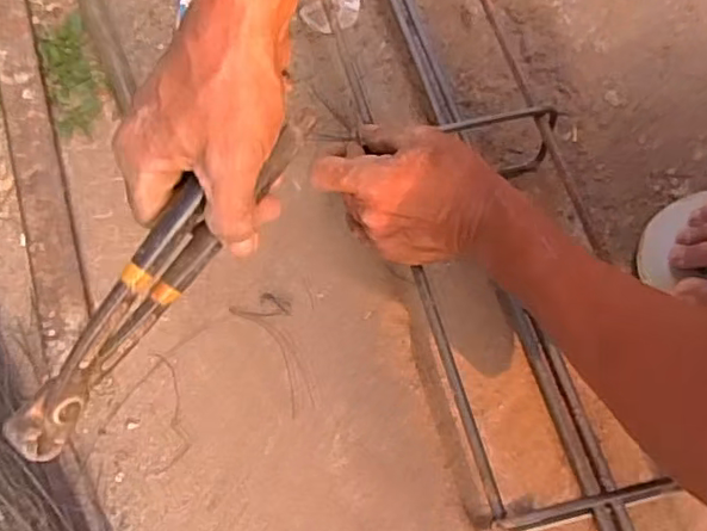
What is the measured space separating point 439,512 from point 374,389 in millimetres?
98

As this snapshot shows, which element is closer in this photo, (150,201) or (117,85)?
(150,201)

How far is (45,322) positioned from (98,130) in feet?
0.594

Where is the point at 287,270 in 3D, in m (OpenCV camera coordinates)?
(-0.052, 0.004, 0.560)

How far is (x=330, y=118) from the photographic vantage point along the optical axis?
615mm

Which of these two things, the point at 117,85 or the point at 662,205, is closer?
the point at 662,205

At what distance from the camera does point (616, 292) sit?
0.376m

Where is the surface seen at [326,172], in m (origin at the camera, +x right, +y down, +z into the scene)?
(-0.017, -0.059, 0.442)

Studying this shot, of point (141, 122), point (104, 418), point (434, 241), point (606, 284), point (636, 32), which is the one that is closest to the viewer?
point (141, 122)

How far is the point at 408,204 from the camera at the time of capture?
0.436 meters

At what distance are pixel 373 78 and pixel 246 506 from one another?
0.377 meters

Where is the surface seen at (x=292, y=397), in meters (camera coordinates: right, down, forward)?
(-0.045, 0.098, 0.520)

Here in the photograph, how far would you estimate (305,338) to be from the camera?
537mm

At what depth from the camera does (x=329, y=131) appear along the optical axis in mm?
610

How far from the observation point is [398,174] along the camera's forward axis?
17.02 inches

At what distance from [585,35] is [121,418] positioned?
1.604ft

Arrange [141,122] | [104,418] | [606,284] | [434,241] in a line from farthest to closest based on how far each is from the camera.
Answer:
[104,418], [434,241], [606,284], [141,122]

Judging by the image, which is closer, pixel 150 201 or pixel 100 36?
pixel 150 201

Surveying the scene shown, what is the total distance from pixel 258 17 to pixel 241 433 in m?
0.315

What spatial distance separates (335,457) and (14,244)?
0.308 metres

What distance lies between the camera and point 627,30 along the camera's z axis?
589mm

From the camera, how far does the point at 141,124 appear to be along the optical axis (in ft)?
1.033

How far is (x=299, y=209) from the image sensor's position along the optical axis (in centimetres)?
58.8
